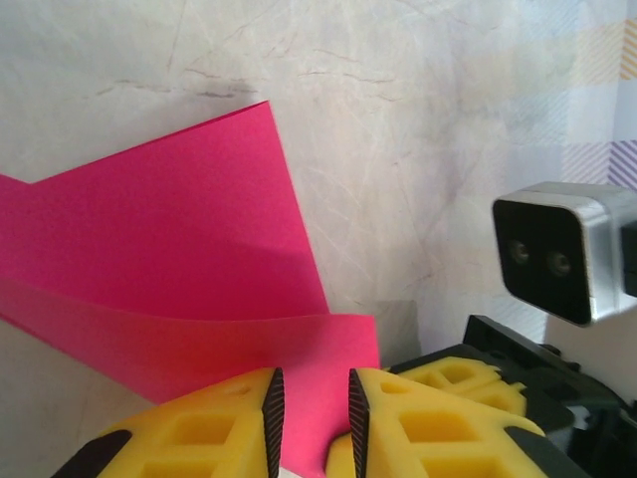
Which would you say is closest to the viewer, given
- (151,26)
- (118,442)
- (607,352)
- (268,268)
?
(118,442)

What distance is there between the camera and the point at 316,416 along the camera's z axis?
0.403 ft

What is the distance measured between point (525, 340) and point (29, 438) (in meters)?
0.168

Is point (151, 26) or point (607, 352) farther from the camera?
point (607, 352)

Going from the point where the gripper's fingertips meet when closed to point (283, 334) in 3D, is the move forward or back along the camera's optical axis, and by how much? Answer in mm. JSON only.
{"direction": "forward", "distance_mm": 20}

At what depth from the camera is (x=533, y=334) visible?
321mm

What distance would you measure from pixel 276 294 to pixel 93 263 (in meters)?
0.050

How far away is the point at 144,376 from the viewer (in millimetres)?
87

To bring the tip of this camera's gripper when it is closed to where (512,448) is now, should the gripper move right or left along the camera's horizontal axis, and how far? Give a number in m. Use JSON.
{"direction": "right", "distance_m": 0.028}

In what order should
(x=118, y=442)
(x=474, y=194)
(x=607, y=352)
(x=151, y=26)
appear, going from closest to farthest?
1. (x=118, y=442)
2. (x=151, y=26)
3. (x=607, y=352)
4. (x=474, y=194)

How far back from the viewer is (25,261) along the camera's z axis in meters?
0.070

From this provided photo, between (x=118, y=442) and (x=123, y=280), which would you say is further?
(x=123, y=280)

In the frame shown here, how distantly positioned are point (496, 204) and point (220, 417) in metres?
0.126

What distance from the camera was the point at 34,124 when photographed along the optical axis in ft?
0.227

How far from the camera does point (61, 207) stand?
73 mm

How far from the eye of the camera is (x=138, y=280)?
0.084 m

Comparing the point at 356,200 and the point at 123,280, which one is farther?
the point at 356,200

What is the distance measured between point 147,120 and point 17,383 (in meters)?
0.057

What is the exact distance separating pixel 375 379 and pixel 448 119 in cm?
14.0

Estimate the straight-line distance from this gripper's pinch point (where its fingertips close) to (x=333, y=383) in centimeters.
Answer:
3.8

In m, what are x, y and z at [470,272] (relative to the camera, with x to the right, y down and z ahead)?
(0.087, 0.018, 0.215)

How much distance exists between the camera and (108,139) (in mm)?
78

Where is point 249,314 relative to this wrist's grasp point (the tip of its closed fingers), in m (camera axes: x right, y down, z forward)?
(-0.018, -0.015, 0.014)

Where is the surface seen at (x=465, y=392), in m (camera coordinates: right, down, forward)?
(0.051, 0.051, 0.129)

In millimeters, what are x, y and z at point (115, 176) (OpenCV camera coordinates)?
(-40, -13, 79)

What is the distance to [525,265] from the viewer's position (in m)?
0.143

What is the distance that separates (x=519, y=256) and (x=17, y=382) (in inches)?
5.98
